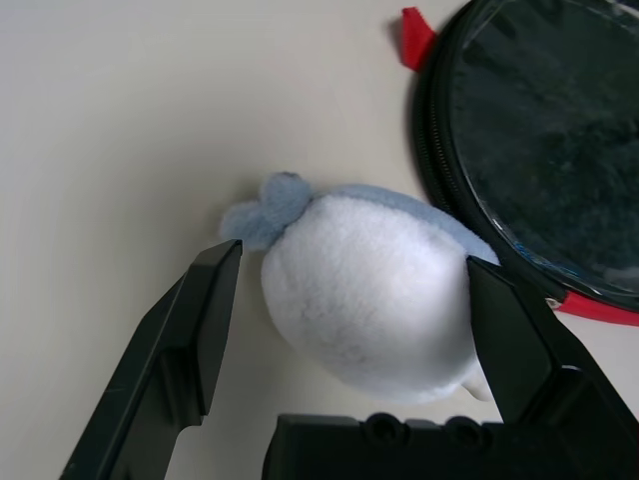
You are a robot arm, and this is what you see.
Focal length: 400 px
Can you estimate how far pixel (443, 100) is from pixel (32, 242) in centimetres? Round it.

20 cm

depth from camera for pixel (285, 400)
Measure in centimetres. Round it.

18 cm

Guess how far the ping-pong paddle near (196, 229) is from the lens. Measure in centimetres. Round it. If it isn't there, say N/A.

N/A

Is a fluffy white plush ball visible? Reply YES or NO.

YES

